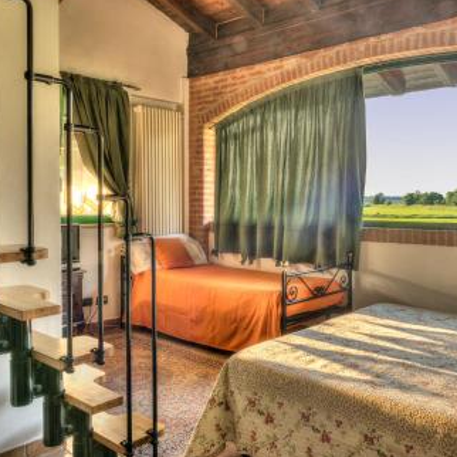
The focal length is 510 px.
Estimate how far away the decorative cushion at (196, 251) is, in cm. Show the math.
Edge pixels: (185, 234), (200, 264)
Physical size ≈ 35.8 cm
Apparent size = sqrt((200 - 185)^2 + (264 - 234)^2) = 34 px
Distance from the camera = focal length * physical size / apparent size = 510 * 35.8 / 34 = 537.0 cm
